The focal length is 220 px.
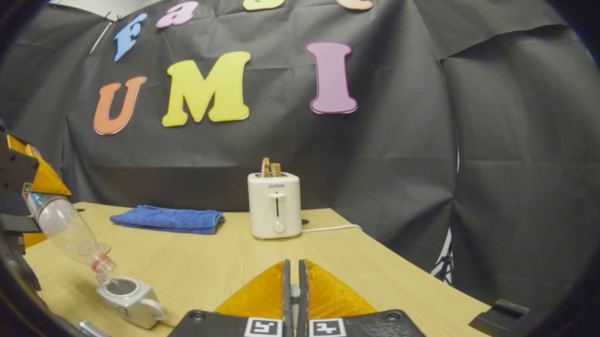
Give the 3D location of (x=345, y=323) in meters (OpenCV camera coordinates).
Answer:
(0.018, 0.066, 0.063)

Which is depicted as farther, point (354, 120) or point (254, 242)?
point (354, 120)

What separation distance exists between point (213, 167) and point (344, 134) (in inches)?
18.87

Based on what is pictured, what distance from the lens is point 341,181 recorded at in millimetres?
789

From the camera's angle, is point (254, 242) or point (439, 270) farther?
point (439, 270)

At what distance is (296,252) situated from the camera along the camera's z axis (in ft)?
1.46

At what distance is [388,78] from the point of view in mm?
698

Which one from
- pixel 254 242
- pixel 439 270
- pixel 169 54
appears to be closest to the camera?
pixel 254 242

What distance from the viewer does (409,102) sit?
680 mm

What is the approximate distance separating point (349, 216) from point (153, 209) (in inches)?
28.02

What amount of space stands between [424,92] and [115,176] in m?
1.28

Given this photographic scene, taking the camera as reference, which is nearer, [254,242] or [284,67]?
[254,242]

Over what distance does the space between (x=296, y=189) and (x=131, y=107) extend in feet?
2.66

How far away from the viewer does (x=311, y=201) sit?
0.81m

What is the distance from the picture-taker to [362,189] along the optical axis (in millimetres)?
772

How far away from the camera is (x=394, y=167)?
2.393 feet

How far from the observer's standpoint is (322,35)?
714mm

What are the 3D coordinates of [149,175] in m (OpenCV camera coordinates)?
(-0.587, 0.020, 0.720)

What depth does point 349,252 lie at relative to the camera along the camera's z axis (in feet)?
1.41

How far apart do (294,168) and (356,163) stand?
21.9cm

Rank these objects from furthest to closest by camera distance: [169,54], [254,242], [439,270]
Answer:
[169,54], [439,270], [254,242]

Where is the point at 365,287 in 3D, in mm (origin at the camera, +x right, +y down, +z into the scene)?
(101, 201, 279)

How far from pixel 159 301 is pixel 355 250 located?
396mm
